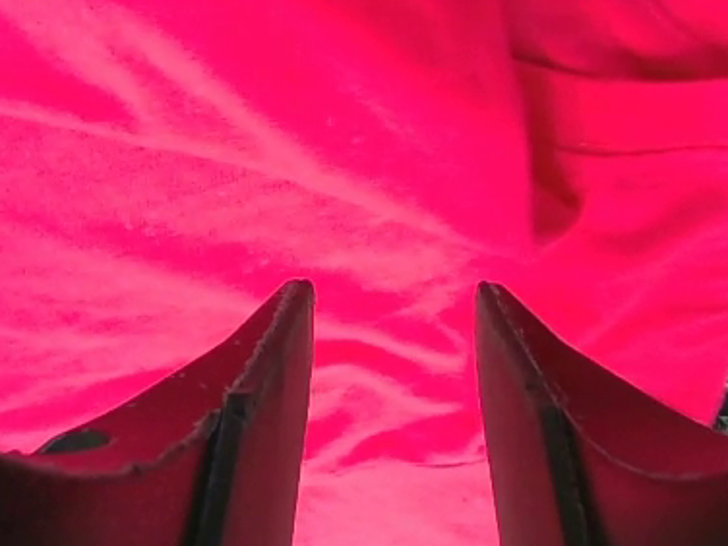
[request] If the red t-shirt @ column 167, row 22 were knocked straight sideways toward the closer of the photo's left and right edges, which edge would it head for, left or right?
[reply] left
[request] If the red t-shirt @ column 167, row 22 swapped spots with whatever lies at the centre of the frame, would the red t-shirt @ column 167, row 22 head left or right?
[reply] right
